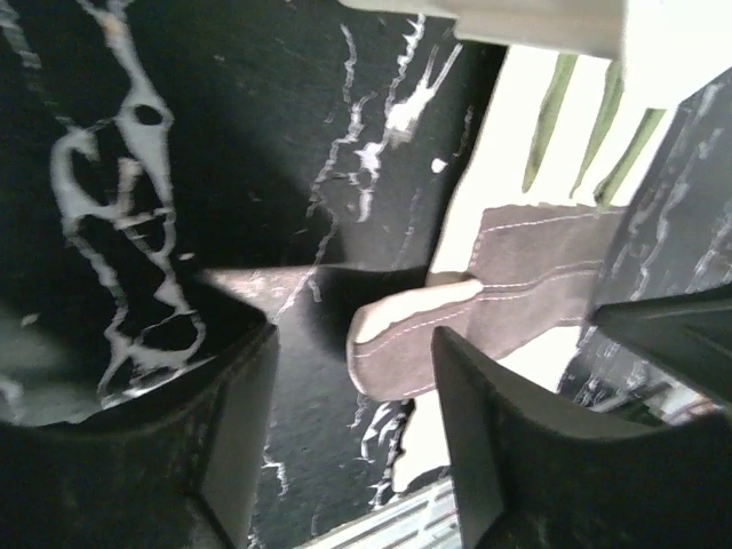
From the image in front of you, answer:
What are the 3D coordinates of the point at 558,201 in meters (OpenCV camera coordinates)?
(0.089, -0.034, 0.196)

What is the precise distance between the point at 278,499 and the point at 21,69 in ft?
0.594

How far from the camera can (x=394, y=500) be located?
0.263m

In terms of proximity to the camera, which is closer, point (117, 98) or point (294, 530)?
point (117, 98)

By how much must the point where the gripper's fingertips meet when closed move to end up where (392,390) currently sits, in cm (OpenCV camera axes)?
(1.5, 2.5, 2.5)

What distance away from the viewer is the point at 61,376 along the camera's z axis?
11.9 cm

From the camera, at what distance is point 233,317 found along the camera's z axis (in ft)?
0.463

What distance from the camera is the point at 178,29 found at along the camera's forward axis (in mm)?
99

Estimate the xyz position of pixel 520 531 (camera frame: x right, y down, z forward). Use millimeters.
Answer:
(27, 41, 72)

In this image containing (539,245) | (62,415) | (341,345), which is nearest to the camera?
(62,415)

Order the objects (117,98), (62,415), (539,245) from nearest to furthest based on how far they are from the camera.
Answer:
(117,98) → (62,415) → (539,245)

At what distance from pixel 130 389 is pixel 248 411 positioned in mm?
46

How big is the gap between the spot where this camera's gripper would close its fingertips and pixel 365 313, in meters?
0.008

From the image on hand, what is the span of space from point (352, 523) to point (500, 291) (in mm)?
153

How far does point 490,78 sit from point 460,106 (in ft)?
0.051

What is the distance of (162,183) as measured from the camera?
111 millimetres

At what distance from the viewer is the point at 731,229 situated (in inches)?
15.82

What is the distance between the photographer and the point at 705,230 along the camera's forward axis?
36.2 cm

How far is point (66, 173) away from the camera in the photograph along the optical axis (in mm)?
99

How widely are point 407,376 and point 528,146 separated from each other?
0.099 meters

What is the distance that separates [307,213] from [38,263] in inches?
2.80

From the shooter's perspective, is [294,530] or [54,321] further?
[294,530]

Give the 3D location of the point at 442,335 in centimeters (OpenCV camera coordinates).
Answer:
(2.6, 1.7, 13.8)

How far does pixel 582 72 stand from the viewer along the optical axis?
6.67 inches

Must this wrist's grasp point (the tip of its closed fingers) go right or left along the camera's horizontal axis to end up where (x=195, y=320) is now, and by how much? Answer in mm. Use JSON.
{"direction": "left", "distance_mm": 48}

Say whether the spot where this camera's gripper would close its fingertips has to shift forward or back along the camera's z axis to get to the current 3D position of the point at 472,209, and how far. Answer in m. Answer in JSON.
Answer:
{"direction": "forward", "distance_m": 0.022}

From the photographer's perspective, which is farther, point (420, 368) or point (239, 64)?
point (420, 368)
